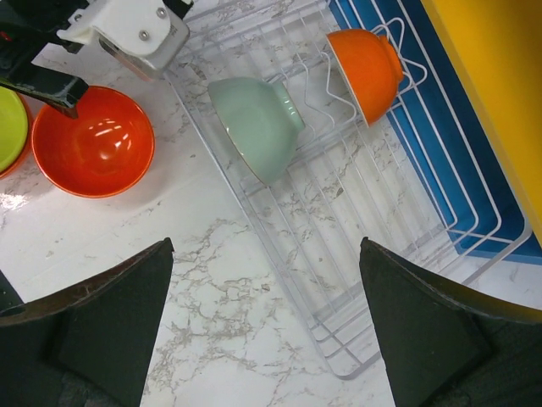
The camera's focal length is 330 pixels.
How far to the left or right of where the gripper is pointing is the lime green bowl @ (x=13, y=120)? left 235 mm
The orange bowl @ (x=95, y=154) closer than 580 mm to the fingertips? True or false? true
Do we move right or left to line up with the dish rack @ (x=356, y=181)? right
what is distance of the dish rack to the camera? 461 mm
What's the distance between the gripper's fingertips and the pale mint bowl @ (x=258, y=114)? 184 mm
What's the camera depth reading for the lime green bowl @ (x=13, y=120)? 305 mm
